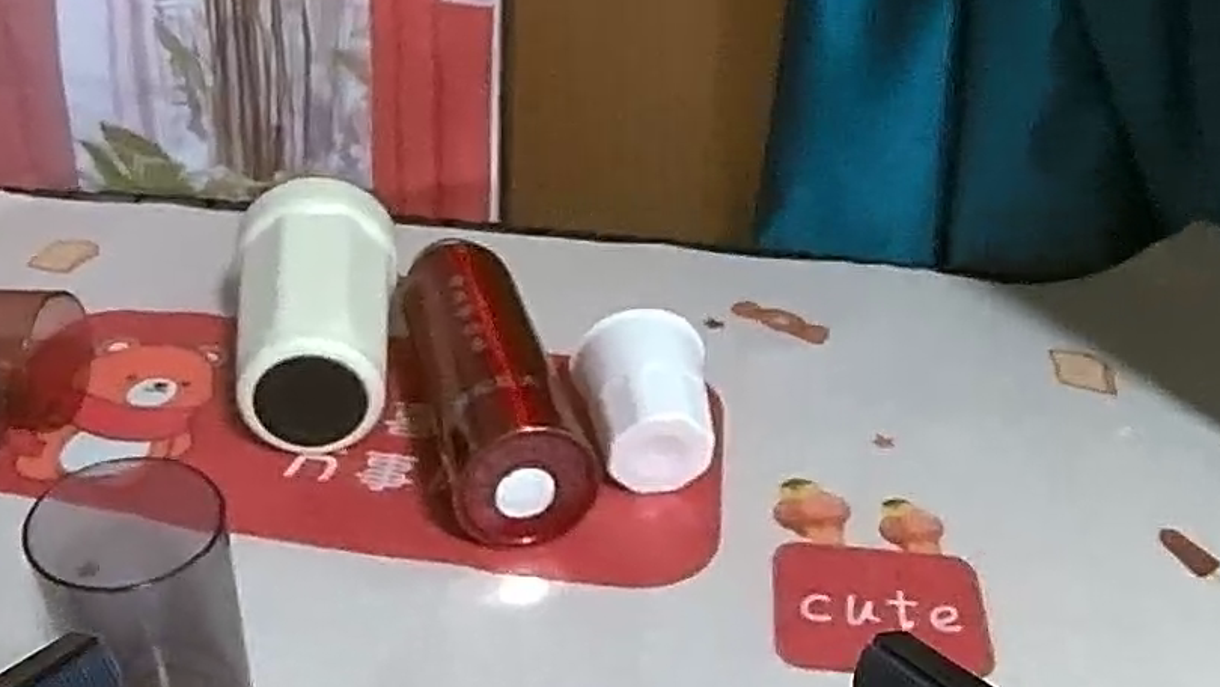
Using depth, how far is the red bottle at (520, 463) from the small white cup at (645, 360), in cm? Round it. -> 9
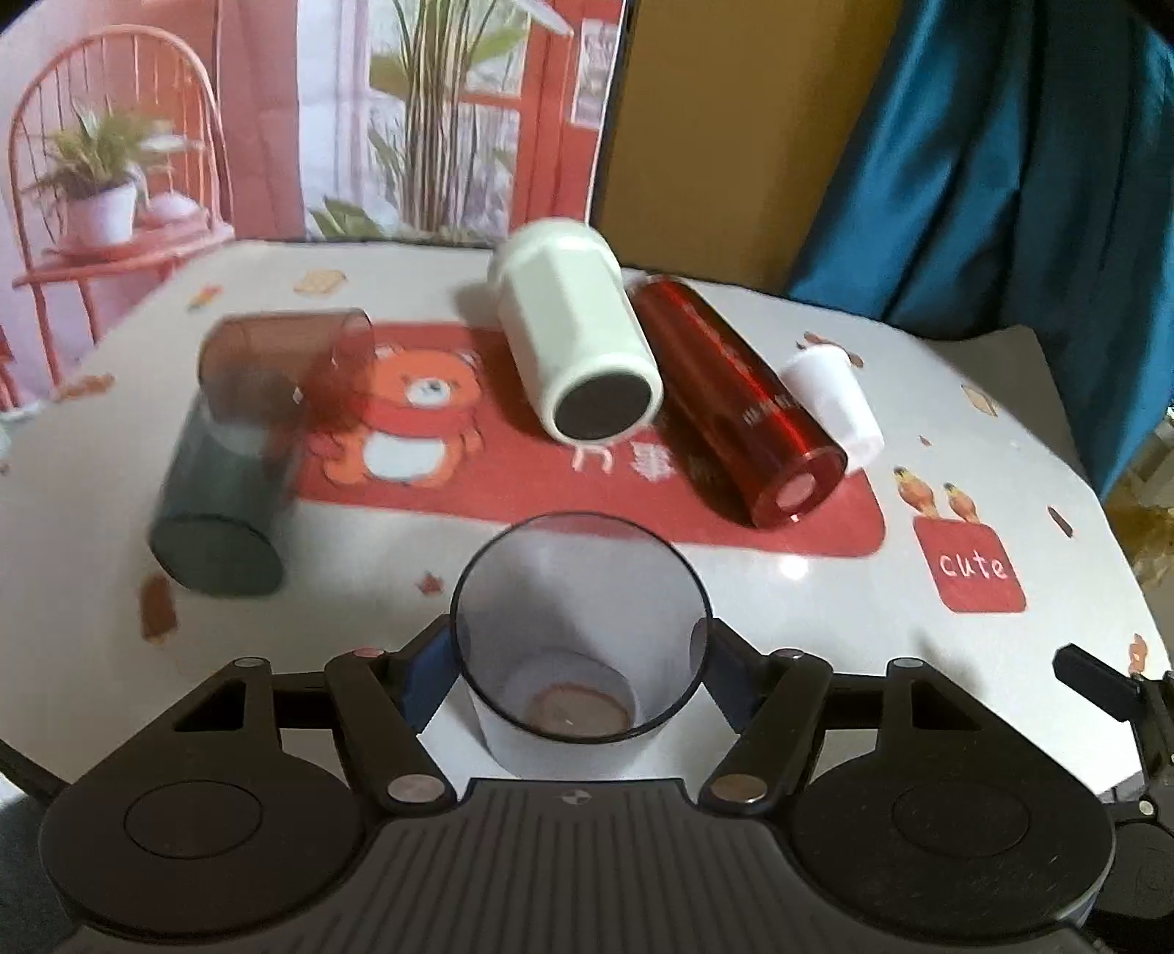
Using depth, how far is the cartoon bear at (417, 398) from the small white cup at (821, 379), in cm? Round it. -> 25
